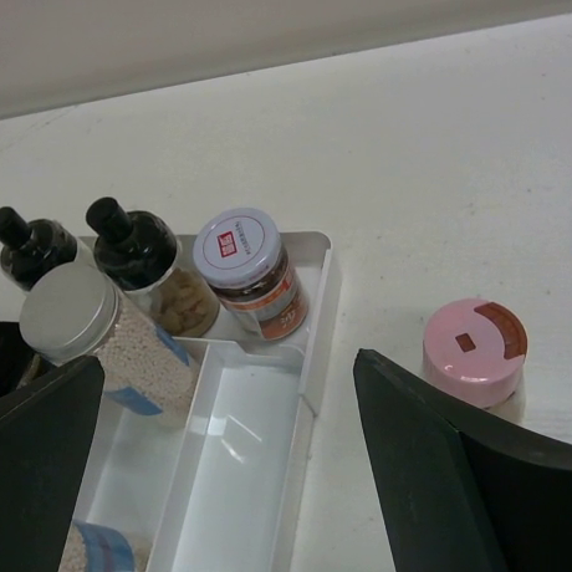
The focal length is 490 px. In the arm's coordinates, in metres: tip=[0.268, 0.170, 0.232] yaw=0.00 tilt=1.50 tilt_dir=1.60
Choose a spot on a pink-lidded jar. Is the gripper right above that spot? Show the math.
Pink-lidded jar: pixel (475, 352)
Where the gripper would land: (351, 510)
Error right in the picture ≈ 0.084 m
Error up in the picture ≈ 0.042 m
Picture right, in the arm's axes = (cos(yaw), sin(yaw)) = (cos(0.00), sin(0.00)) = (1.000, 0.000)
Picture up, in the arm's axes = (-sin(yaw), cos(yaw)) = (0.000, 1.000)
Move = error right × picture right + error up × picture up = 0.084 × (1.000, 0.000) + 0.042 × (0.000, 1.000) = (0.084, 0.042) m
Goal = tip + move = (0.268, 0.170) + (0.084, 0.042) = (0.352, 0.212) m
Length of the move = √(0.084² + 0.042²) = 0.094 m
Lined up (within 0.02 m)? 0.094 ≥ 0.02, so no
